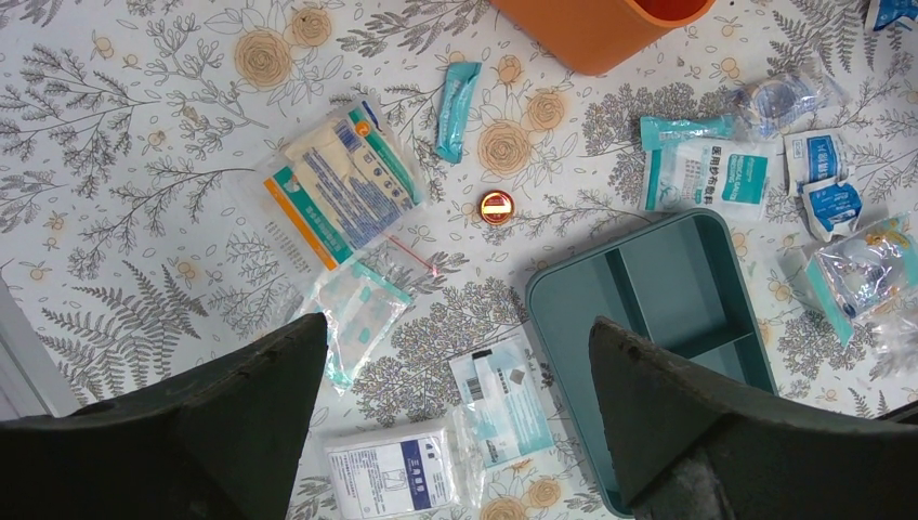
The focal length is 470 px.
To put the teal packet at (463, 70) at the white packet at (712, 173), which way in the frame must it move? Answer with up or down.

down

If the robot picked up the white packet at (712, 173), which horizontal direction would it need to carry it to reach the teal packet at (463, 70)?

left

In this photo, with respect to the teal packet at (463, 70), does the tray at (658, 281) appear left or right?

right

